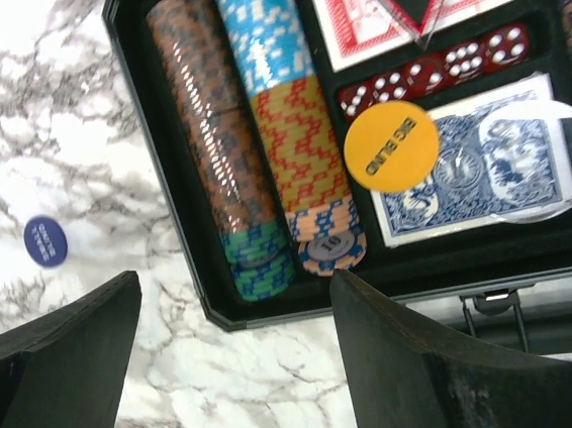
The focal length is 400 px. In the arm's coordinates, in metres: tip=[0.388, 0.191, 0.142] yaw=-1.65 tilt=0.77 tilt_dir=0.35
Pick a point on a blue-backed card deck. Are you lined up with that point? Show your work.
Blue-backed card deck: pixel (505, 168)
Where the gripper would land if lowered vertically: (293, 235)
Error right in the picture ≈ 0.103 m
Error up in the picture ≈ 0.038 m
Picture right, in the arm's axes = (cos(yaw), sin(yaw)) = (cos(-1.65), sin(-1.65)) = (-0.079, -0.997)
Picture up, in the arm's axes = (-sin(yaw), cos(yaw)) = (0.997, -0.079)
Move = error right * picture right + error up * picture up = 0.103 * (-0.079, -0.997) + 0.038 * (0.997, -0.079) = (0.030, -0.106) m
Goal = tip + move = (0.388, 0.191) + (0.030, -0.106) = (0.418, 0.085) m
Length of the move = sqrt(0.030^2 + (-0.106)^2) = 0.110 m
Lined up (within 0.02 m)? 0.110 >= 0.02, so no
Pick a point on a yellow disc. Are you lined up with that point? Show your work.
Yellow disc: pixel (393, 138)
Where the gripper would land if lowered vertically: (293, 235)
Error right in the picture ≈ 0.051 m
Error up in the picture ≈ 0.052 m
Picture right, in the arm's axes = (cos(yaw), sin(yaw)) = (cos(-1.65), sin(-1.65)) = (-0.079, -0.997)
Picture up, in the arm's axes = (-sin(yaw), cos(yaw)) = (0.997, -0.079)
Move = error right * picture right + error up * picture up = 0.051 * (-0.079, -0.997) + 0.052 * (0.997, -0.079) = (0.048, -0.055) m
Goal = tip + move = (0.388, 0.191) + (0.048, -0.055) = (0.436, 0.136) m
Length of the move = sqrt(0.048^2 + (-0.055)^2) = 0.073 m
Lined up (within 0.02 m)? 0.073 >= 0.02, so no
